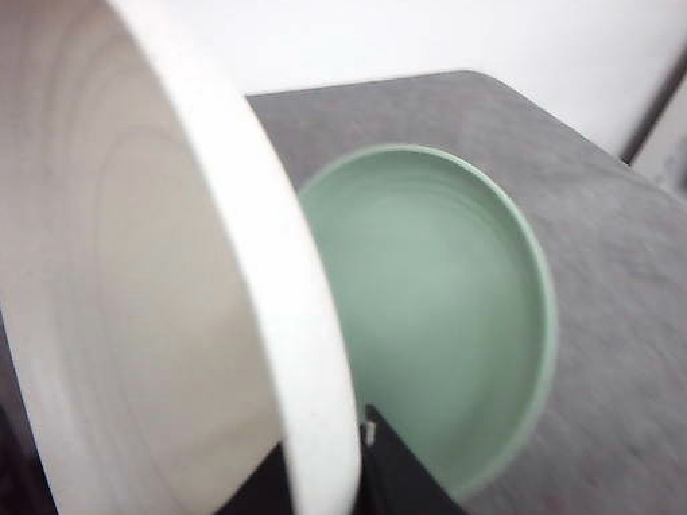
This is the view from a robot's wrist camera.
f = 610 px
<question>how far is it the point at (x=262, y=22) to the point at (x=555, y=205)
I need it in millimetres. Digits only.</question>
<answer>382</answer>
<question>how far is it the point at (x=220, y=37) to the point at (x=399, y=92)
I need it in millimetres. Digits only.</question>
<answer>264</answer>
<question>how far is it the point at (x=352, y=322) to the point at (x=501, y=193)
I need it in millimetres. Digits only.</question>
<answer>128</answer>
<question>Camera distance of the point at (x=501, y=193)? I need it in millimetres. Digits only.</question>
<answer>306</answer>
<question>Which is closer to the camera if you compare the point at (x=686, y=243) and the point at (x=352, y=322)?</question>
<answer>point at (x=352, y=322)</answer>
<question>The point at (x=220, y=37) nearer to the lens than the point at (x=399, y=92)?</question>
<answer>Yep.</answer>
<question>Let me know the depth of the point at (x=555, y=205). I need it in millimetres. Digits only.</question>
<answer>694</answer>
